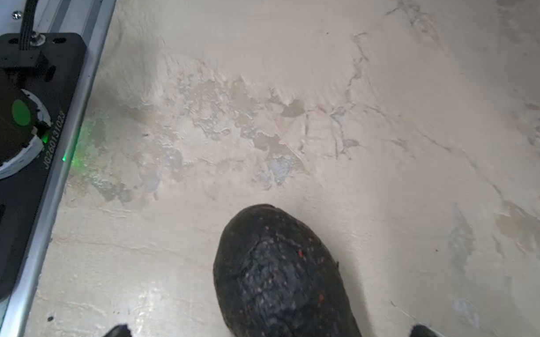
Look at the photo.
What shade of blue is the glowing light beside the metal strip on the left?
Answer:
It's not blue; it's green.
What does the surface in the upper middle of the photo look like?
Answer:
It is pale beige with cracks and peeling, flaky patches.
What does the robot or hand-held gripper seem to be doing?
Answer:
It seems to be reaching for or picking up the dark, bumpy item in front of it.
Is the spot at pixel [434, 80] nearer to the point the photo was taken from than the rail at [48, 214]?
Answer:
nope
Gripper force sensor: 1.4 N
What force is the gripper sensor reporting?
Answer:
1.4 N
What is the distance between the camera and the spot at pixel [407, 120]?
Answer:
approx. 22.7 cm
